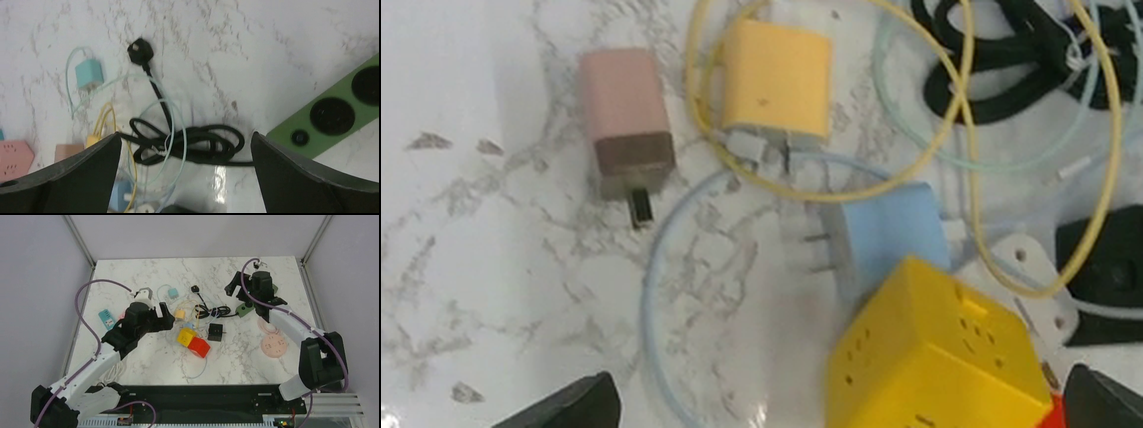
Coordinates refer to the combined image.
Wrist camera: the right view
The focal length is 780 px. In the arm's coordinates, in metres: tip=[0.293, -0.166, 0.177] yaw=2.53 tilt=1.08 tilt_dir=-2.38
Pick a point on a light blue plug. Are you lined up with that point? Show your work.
Light blue plug: pixel (888, 236)
Where the gripper would land if it went straight down: (693, 406)
Gap right in the picture ≈ 0.071 m
Gap up in the picture ≈ 0.067 m
Picture right, in the arm's axes = (cos(yaw), sin(yaw)) = (cos(2.53), sin(2.53)) = (-0.819, 0.574)
Picture up, in the arm's axes = (-sin(yaw), cos(yaw)) = (-0.574, -0.819)
Move = gap right × picture right + gap up × picture up = 0.071 × (-0.819, 0.574) + 0.067 × (-0.574, -0.819) = (-0.097, -0.014) m
Goal = tip + move = (0.293, -0.166) + (-0.097, -0.014) = (0.196, -0.180) m
Distance to move = √((-0.097)² + (-0.014)²) = 0.098 m
Lined up (within 0.02 m)? 0.098 ≥ 0.02, so no
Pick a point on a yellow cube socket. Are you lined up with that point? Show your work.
Yellow cube socket: pixel (931, 385)
Where the gripper would land if it went straight down: (693, 406)
Gap right in the picture ≈ 0.068 m
Gap up in the picture ≈ 0.006 m
Picture right, in the arm's axes = (cos(yaw), sin(yaw)) = (cos(2.53), sin(2.53)) = (-0.819, 0.574)
Picture up, in the arm's axes = (-sin(yaw), cos(yaw)) = (-0.574, -0.819)
Move = gap right × picture right + gap up × picture up = 0.068 × (-0.819, 0.574) + 0.006 × (-0.574, -0.819) = (-0.059, 0.034) m
Goal = tip + move = (0.293, -0.166) + (-0.059, 0.034) = (0.234, -0.132) m
Distance to move = √((-0.059)² + 0.034²) = 0.068 m
Lined up (within 0.02 m)? 0.068 ≥ 0.02, so no
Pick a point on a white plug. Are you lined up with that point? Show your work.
White plug: pixel (1054, 313)
Where the gripper would land if it went straight down: (693, 406)
Gap right in the picture ≈ 0.160 m
Gap up in the picture ≈ 0.042 m
Picture right, in the arm's axes = (cos(yaw), sin(yaw)) = (cos(2.53), sin(2.53)) = (-0.819, 0.574)
Picture up, in the arm's axes = (-sin(yaw), cos(yaw)) = (-0.574, -0.819)
Move = gap right × picture right + gap up × picture up = 0.160 × (-0.819, 0.574) + 0.042 × (-0.574, -0.819) = (-0.155, 0.057) m
Goal = tip + move = (0.293, -0.166) + (-0.155, 0.057) = (0.138, -0.109) m
Distance to move = √((-0.155)² + 0.057²) = 0.165 m
Lined up (within 0.02 m)? 0.165 ≥ 0.02, so no
